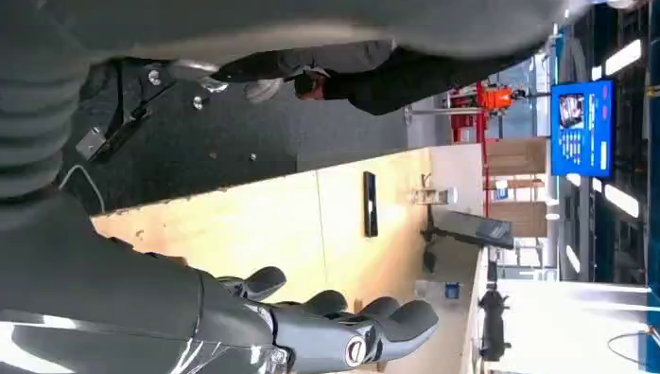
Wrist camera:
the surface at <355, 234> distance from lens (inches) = 37.9
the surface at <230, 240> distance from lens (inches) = 20.1
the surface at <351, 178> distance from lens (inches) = 36.8
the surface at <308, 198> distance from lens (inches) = 28.5
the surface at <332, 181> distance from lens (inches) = 32.5
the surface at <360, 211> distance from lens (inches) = 39.5
